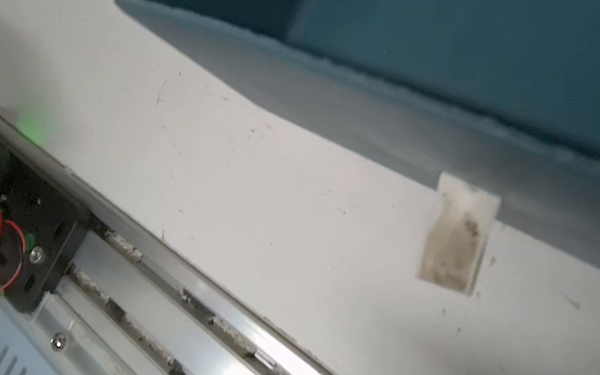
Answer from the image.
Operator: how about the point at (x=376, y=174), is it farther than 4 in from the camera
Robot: Yes.
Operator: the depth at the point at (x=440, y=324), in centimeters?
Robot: 18.5 cm, roughly.
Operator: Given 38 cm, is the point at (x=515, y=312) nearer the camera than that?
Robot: Yes.
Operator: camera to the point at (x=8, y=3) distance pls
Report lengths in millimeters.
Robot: Looks like 389 mm.
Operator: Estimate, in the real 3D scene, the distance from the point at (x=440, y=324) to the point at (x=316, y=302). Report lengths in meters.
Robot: About 0.056 m, straight-line.
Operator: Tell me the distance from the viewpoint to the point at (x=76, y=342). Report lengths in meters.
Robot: The camera is 0.255 m from the point at (x=76, y=342).
